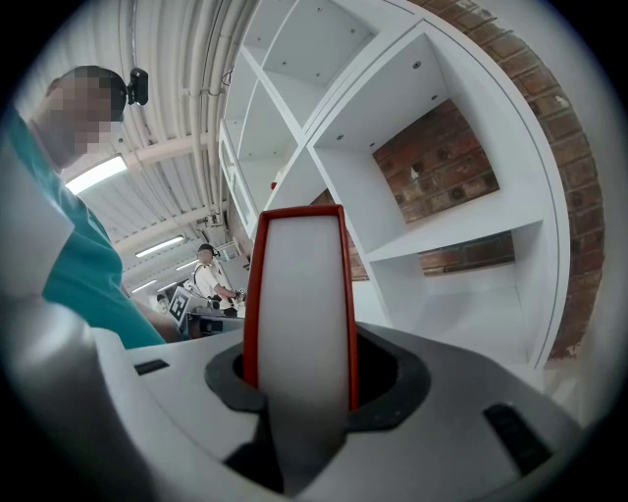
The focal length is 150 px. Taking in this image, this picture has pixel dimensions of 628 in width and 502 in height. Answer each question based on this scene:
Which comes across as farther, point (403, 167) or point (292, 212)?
point (403, 167)

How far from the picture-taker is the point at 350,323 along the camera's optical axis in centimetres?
7.5

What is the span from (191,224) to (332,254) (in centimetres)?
449.4

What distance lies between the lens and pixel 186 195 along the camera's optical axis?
7.315 feet

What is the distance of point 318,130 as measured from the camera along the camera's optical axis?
227mm

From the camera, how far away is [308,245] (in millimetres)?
93

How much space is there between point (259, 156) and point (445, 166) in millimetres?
753

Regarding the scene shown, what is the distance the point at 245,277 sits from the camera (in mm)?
2603

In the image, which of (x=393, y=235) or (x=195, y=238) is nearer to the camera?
(x=393, y=235)

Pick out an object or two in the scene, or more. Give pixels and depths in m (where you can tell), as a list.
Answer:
- book (299, 295): 0.085 m
- person (208, 277)

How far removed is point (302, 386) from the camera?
0.215 feet

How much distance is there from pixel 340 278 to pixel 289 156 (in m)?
0.763

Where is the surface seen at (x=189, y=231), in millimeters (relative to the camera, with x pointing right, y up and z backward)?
(-3527, 474, -3389)

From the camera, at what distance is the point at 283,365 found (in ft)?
0.234

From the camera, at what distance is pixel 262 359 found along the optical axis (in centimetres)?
7.2

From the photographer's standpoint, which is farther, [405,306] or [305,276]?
[405,306]

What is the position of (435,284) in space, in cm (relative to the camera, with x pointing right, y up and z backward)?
(35.4, -10.8, -36.8)

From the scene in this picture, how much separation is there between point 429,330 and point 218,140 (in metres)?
2.216
